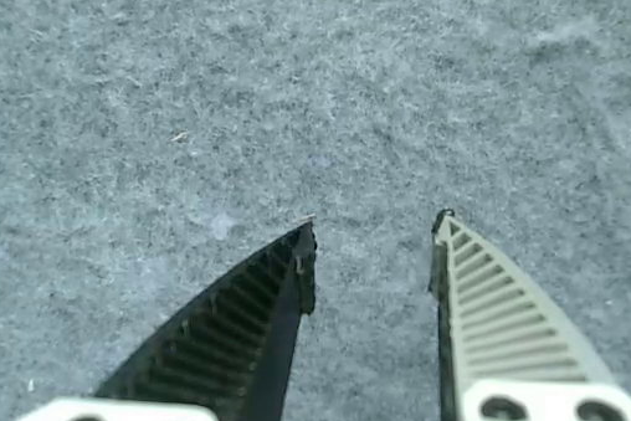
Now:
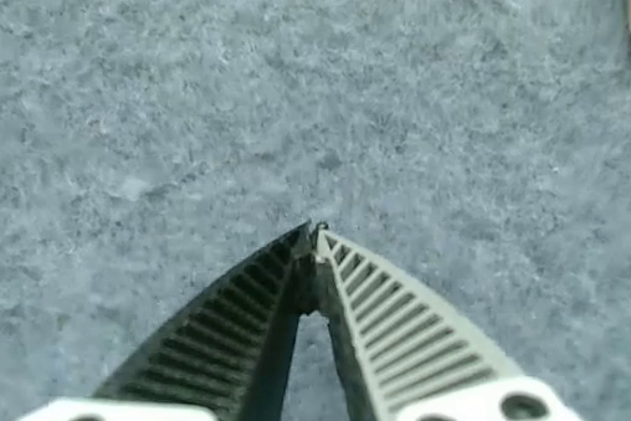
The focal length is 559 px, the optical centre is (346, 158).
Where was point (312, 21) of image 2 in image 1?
[427, 101]
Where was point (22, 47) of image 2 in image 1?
[114, 35]
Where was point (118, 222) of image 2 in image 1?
[194, 247]
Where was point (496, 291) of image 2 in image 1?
hidden
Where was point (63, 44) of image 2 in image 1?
[161, 46]
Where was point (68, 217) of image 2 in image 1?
[142, 227]
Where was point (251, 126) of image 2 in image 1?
[344, 189]
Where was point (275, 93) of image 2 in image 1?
[374, 164]
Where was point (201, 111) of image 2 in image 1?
[297, 160]
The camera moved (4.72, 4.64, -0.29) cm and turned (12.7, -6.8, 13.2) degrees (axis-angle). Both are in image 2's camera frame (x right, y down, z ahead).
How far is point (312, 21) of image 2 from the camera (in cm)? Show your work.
Match in image 1: (427, 101)
Lens distortion: small
With the camera's turn undone = (427, 101) rotated by (-12.7, 6.8, -13.2) degrees = (494, 199)
Disparity in x = 494 - 312 = 182 px
Pixels from centre = 494 - 346 = 148 px
Depth = (focal length · move right - pixels from centre · move ahead) / disparity = (559 · 4.72 - 148 · (-0.29)) / 182 = (2638.48 - (-42.92)) / 182 = 2681.4 / 182 = 14.7 cm
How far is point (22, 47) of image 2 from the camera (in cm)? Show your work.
Match in image 1: (114, 35)
Lens distortion: small
With the camera's turn undone = (114, 35) rotated by (-12.7, 6.8, -13.2) degrees = (184, 208)
Disparity in x = 184 - 22 = 162 px
Pixels from centre = 184 - 346 = -162 px
Depth = (focal length · move right - pixels from centre · move ahead) / disparity = (559 · 4.72 - (-162) · (-0.29)) / 162 = (2638.48 - 46.98) / 162 = 2591.5 / 162 = 16.0 cm
